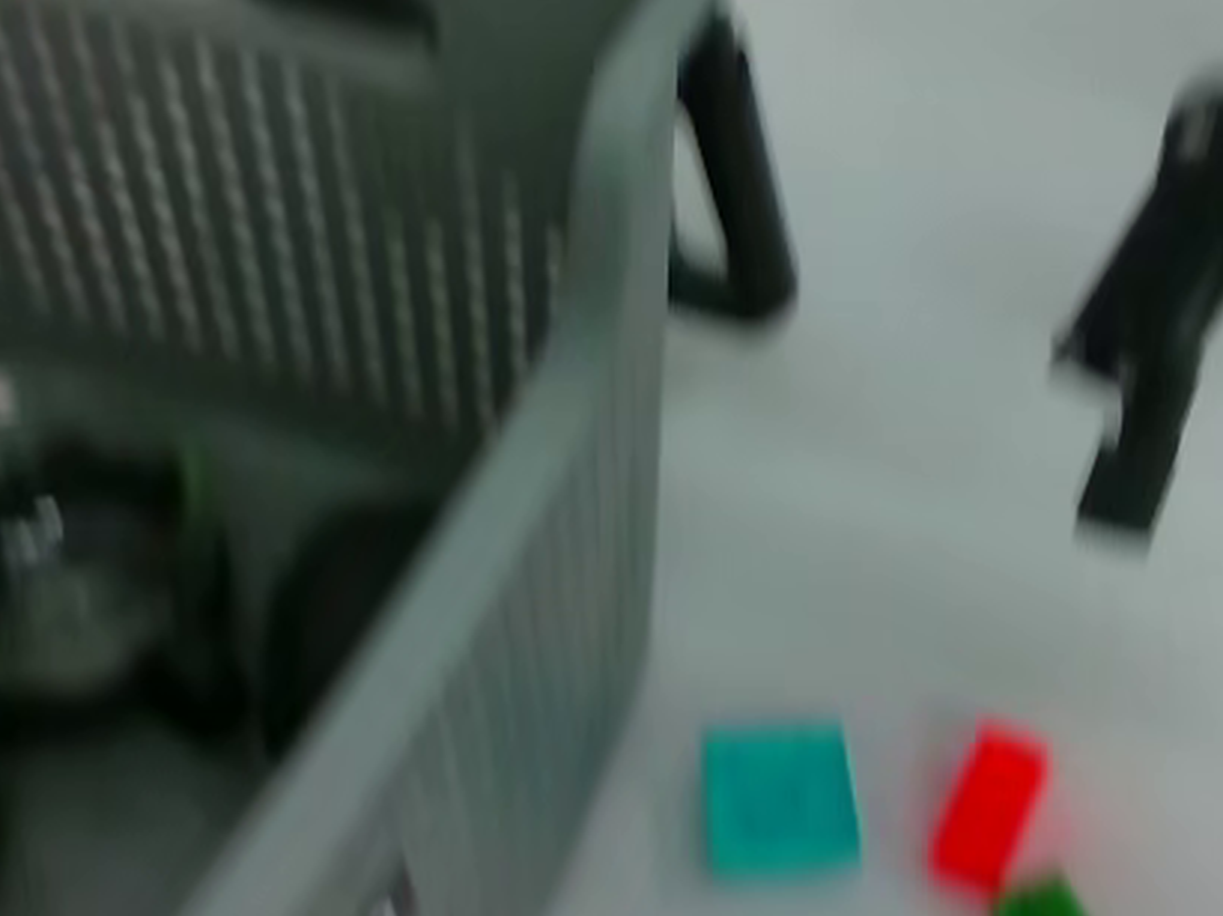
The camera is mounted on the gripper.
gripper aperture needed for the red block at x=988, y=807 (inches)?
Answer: 0.6 inches
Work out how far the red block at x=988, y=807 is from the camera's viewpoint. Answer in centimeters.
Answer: 38.2 centimeters
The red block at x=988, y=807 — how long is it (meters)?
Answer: 0.034 meters
